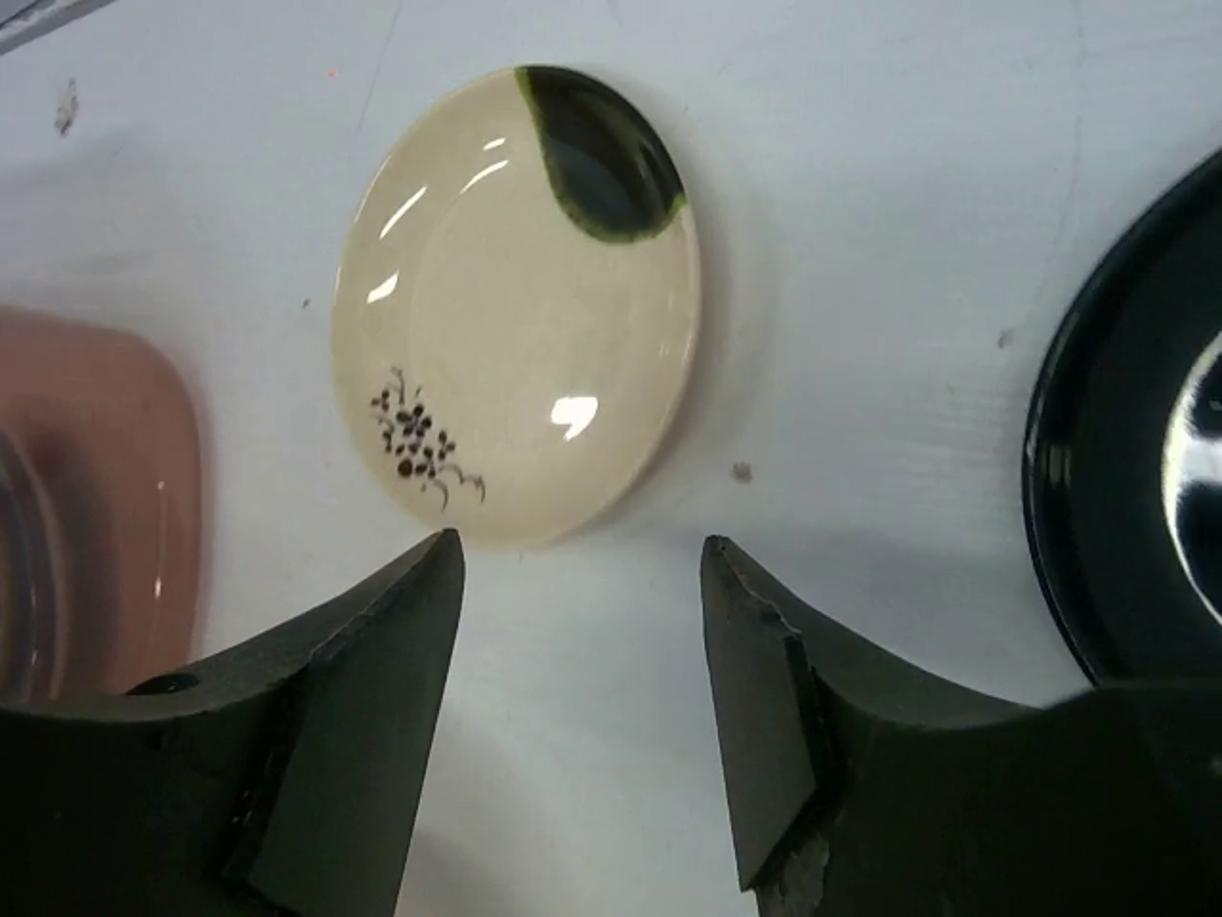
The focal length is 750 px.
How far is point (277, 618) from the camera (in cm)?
32.4
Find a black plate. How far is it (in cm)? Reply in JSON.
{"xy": [1121, 491], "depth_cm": 15.3}
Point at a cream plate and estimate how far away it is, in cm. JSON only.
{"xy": [516, 319], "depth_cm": 25.0}
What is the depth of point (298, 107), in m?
0.32
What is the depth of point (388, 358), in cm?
28.1
